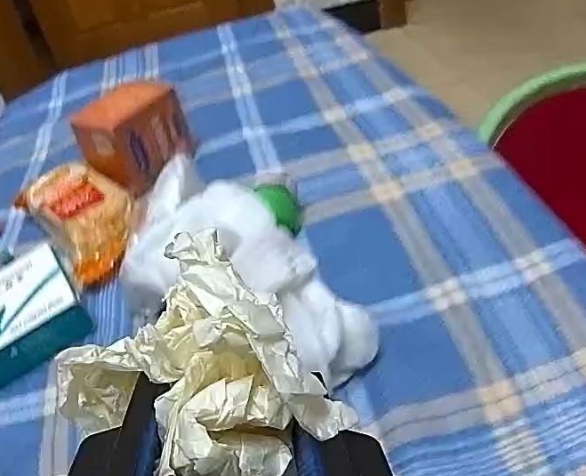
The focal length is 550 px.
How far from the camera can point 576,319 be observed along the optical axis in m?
0.175

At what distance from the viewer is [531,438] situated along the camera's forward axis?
0.147 metres

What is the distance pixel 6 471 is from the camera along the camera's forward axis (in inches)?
6.55

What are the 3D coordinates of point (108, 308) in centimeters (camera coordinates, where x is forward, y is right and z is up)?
(22.4, -7.8, -3.0)

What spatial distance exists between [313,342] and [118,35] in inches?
80.38

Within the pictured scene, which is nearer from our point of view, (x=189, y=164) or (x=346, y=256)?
(x=346, y=256)

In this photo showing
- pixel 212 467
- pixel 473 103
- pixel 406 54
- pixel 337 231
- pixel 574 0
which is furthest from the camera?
pixel 574 0

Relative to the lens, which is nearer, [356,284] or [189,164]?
[356,284]

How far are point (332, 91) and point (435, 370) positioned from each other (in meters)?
0.212

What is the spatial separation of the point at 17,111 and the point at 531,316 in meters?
0.429

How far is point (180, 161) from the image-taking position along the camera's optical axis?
239 mm

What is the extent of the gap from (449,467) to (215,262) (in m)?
0.093

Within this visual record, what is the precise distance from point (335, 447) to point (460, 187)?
6.88 inches

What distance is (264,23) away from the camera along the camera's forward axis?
0.459 m

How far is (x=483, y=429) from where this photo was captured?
0.153 meters

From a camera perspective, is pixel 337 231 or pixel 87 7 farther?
pixel 87 7

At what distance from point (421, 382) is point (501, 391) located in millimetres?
27

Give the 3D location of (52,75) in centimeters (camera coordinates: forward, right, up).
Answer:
(196.8, -94.3, 65.5)

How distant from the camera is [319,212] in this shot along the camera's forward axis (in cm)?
24.7

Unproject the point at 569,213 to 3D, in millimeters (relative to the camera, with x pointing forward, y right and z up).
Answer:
(356, 197, 18)

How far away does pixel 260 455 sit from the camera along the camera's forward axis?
9.5cm

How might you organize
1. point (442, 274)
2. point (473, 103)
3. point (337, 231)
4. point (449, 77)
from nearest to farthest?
point (442, 274)
point (337, 231)
point (473, 103)
point (449, 77)

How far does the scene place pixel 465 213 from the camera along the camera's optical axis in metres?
0.227
